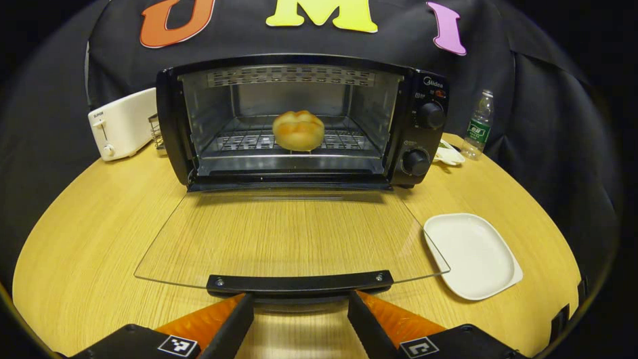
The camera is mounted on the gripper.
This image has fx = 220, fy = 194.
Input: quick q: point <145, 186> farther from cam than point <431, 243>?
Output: Yes.
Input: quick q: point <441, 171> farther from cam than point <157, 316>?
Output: Yes.
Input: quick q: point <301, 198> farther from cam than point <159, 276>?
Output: Yes.
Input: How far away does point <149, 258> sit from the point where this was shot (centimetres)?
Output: 16.9
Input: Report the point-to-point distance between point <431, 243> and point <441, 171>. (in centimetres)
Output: 22.4
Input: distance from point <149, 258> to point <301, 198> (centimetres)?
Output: 20.9
